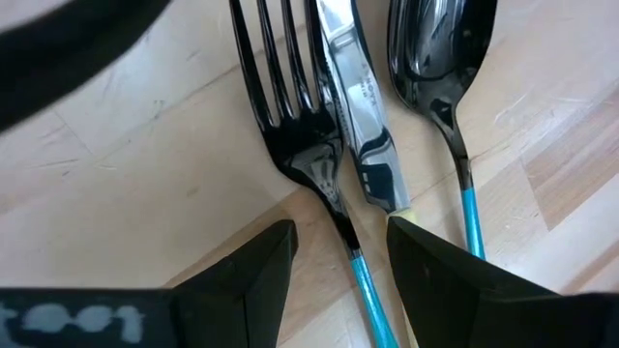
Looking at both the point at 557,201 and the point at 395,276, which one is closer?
the point at 395,276

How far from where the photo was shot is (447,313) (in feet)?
0.226

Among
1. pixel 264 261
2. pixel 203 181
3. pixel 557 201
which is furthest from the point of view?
pixel 557 201

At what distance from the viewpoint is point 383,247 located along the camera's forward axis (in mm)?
114

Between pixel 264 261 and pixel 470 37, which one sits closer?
pixel 264 261

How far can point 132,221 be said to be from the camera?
9.3cm

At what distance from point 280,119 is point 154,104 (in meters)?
0.036

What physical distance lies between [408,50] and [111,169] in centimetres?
9.4

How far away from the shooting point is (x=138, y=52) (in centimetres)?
8.5

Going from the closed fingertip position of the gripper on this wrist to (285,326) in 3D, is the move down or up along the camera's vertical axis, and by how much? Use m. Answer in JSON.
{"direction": "down", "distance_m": 0.035}

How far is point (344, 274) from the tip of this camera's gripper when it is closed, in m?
0.016

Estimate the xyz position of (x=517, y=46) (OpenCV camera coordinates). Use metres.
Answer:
(0.075, -0.048, 0.113)

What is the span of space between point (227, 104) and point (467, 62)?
7.6cm

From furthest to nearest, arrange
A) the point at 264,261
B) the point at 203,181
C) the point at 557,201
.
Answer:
the point at 557,201 > the point at 203,181 > the point at 264,261

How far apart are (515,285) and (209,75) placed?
0.091 m

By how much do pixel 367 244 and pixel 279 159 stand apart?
0.147 ft

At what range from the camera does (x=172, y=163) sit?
0.093 m

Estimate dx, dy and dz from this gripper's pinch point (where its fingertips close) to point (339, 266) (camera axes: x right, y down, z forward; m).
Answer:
(0.000, 0.012, 0.001)

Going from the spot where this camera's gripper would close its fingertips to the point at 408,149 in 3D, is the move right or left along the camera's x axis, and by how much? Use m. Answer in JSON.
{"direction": "right", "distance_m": 0.023}

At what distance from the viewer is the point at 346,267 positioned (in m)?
0.111

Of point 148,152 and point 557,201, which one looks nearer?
point 148,152

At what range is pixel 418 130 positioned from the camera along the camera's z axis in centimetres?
10.7

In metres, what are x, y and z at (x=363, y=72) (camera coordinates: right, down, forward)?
(0.015, -0.030, 0.091)

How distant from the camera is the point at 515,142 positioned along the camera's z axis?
0.396 ft

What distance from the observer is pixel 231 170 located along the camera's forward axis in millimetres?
97

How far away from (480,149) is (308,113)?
70 millimetres

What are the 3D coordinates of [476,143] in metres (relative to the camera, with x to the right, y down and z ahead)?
(0.062, -0.012, 0.116)
